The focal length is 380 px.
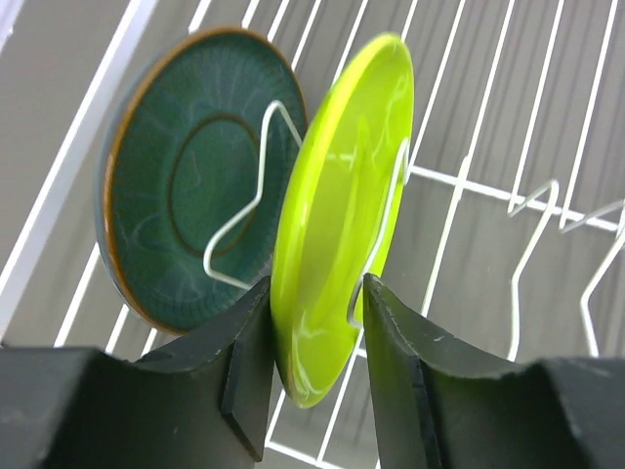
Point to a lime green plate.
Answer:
(342, 195)

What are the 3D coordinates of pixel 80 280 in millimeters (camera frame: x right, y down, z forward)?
(-152, 29, 243)

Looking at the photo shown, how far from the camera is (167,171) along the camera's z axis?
13.9 centimetres

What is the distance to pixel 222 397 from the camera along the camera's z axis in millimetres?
68

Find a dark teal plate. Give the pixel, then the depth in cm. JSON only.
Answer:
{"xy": [186, 176], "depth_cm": 14.8}

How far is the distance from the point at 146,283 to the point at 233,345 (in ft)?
0.242

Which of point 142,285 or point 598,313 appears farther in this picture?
point 598,313

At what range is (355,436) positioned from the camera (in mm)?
216

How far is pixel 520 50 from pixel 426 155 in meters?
0.100

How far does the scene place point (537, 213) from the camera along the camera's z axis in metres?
0.235

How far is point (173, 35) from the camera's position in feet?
0.896

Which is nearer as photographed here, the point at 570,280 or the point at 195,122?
the point at 195,122

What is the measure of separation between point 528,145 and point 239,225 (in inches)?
7.46

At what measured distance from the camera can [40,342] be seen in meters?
0.236

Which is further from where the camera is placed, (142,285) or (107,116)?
(107,116)

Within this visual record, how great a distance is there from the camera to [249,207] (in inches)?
6.89

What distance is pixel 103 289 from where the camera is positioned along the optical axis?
0.241m

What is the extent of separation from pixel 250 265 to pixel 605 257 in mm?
212

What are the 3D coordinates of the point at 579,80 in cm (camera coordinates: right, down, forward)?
(17.3, -10.2, 24.8)
